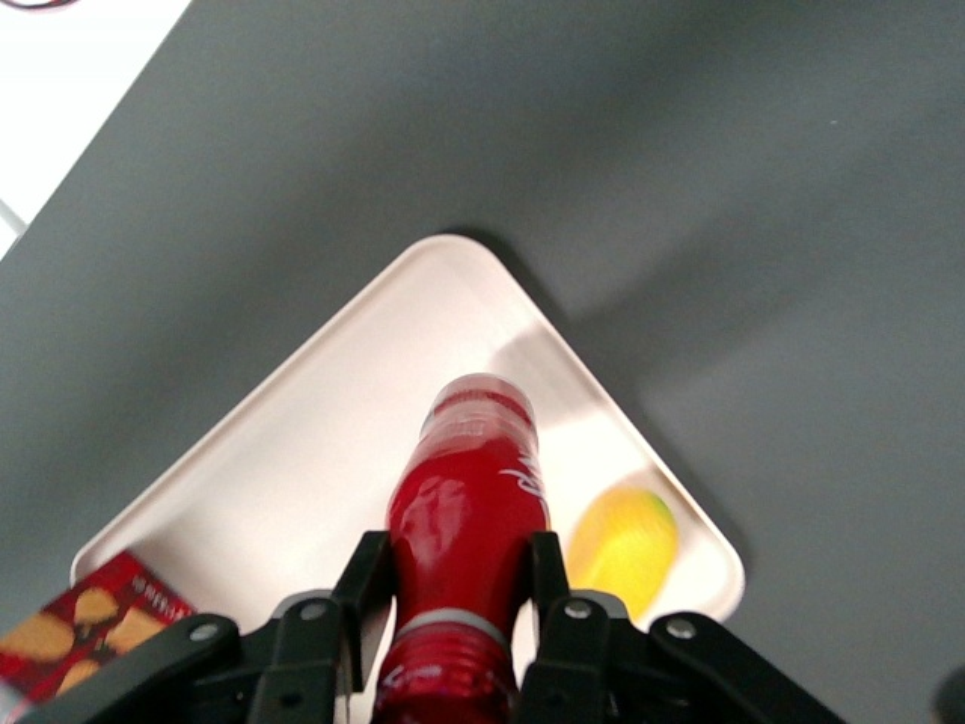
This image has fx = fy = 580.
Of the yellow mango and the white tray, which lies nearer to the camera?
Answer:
The yellow mango
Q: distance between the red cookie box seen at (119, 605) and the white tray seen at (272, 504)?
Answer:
112 millimeters
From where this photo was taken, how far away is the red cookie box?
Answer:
347 millimeters
